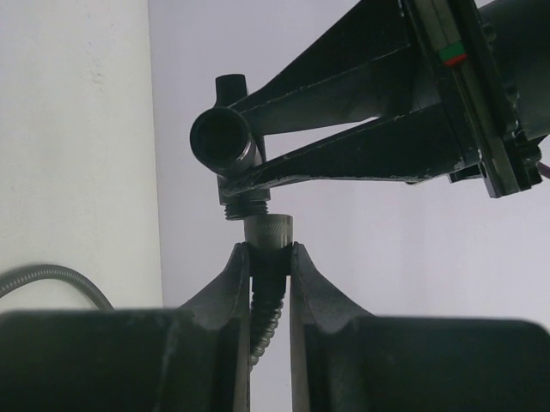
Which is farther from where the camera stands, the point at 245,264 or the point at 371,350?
the point at 245,264

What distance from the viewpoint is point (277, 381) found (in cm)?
70.1

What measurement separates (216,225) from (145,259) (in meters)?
0.157

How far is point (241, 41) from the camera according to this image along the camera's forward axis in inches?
27.02

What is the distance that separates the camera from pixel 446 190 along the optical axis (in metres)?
0.686

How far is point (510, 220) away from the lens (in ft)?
2.249

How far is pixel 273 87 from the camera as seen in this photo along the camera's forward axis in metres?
0.119

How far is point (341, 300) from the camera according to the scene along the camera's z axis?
8.3cm

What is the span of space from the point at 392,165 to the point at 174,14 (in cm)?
73.9

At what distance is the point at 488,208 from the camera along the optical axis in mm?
685

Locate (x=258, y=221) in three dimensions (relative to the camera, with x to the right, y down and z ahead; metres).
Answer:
(-0.007, 0.004, 0.140)

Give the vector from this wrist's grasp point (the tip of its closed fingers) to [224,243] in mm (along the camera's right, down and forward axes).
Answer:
(-105, 50, 545)

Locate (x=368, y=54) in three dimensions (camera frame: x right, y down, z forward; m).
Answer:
(0.030, -0.051, 0.109)

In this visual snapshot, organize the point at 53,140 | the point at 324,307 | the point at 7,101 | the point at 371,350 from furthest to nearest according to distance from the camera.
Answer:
the point at 53,140
the point at 7,101
the point at 324,307
the point at 371,350

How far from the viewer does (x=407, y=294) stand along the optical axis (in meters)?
0.695

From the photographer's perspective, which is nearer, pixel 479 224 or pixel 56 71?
pixel 56 71

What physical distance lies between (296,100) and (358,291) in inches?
24.91

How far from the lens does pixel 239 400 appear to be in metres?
0.075

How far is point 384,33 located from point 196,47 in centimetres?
67.3

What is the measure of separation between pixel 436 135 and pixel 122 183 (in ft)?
1.644

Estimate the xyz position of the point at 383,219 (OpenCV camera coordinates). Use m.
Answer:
(0.223, 0.018, 0.692)

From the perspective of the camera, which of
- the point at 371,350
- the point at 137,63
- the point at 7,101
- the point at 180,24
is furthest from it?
the point at 180,24

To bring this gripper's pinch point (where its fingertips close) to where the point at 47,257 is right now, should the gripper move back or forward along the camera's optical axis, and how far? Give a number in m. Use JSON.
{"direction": "forward", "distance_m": 0.180}

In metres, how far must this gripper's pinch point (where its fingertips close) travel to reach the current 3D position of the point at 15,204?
0.265

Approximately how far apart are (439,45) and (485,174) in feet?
0.141

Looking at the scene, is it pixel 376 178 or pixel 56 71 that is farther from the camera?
pixel 56 71

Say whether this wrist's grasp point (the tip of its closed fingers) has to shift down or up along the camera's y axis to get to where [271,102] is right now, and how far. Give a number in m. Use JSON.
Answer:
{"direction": "up", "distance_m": 0.056}
